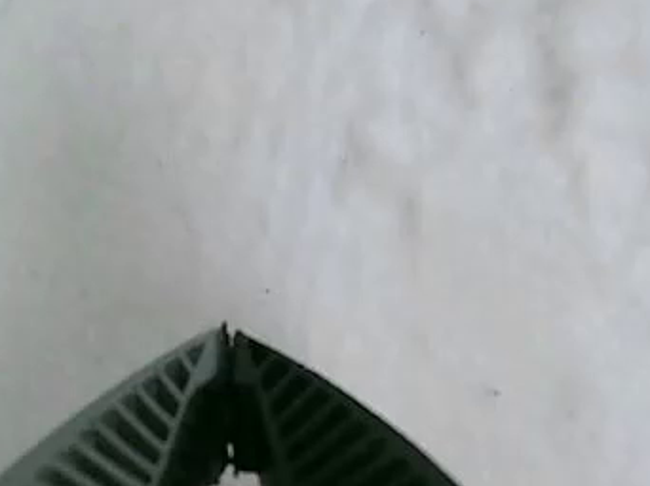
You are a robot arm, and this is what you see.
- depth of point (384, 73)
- Approx. 18.1 cm.
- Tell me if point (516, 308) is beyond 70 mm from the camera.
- Yes.
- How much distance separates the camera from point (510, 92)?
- Approx. 17.2 cm.
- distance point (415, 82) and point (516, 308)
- Approx. 5.1 cm.
